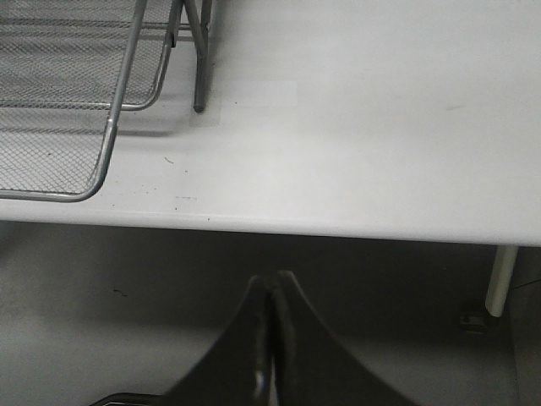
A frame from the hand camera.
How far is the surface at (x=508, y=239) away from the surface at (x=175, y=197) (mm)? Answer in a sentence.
The segment joining the surface at (x=508, y=239) and the surface at (x=175, y=197) has a length of 289 millimetres.
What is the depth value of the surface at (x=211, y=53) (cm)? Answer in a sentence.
The distance between the lens and the surface at (x=211, y=53) is 43.7 centimetres.
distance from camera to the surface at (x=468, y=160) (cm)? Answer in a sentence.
The distance between the lens and the surface at (x=468, y=160) is 37.5 centimetres.
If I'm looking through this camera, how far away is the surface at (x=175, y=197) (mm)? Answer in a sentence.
The surface at (x=175, y=197) sits 381 millimetres from the camera.
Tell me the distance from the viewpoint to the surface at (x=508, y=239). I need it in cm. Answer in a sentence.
The camera sees the surface at (x=508, y=239) at a depth of 35.1 centimetres.
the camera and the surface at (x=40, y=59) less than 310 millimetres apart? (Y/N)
N.
